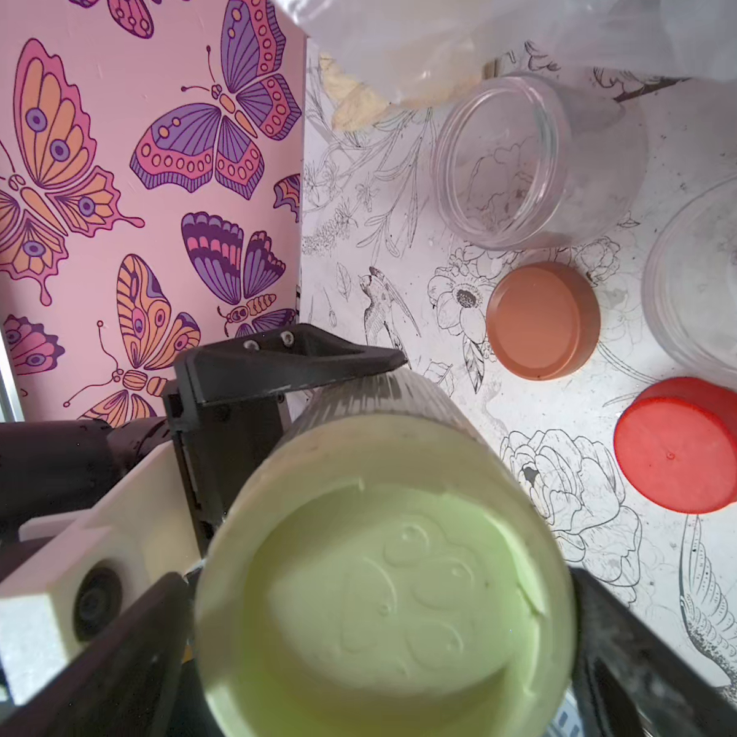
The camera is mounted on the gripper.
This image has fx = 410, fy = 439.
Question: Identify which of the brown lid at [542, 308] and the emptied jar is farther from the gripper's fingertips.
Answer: brown lid

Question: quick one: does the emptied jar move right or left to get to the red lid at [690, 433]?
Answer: right

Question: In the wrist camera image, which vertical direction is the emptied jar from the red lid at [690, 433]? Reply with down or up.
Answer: up

